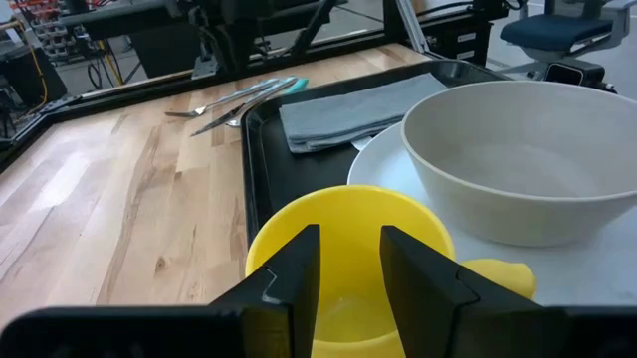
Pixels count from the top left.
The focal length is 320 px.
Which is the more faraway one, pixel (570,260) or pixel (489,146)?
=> pixel (489,146)
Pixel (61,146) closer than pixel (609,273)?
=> no
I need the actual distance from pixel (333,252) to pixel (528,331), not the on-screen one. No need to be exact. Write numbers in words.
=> sixteen centimetres
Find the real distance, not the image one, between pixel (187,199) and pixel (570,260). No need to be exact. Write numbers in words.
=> thirty-four centimetres
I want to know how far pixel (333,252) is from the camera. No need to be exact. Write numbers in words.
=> twenty centimetres
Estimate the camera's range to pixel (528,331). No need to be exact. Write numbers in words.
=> four centimetres
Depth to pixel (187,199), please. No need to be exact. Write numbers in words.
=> thirty-five centimetres
